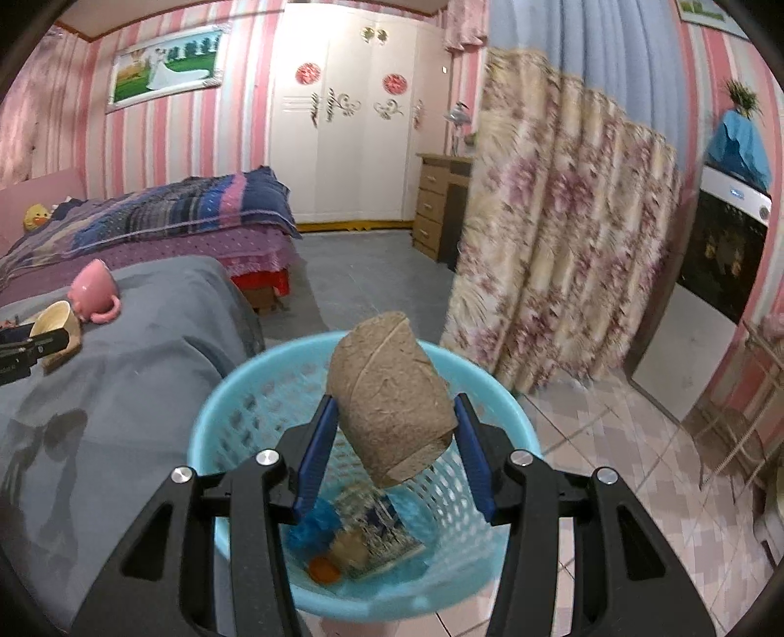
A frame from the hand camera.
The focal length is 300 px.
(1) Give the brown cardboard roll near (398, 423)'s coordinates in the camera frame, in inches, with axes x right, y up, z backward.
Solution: (0.1, -1.4, -4.1)
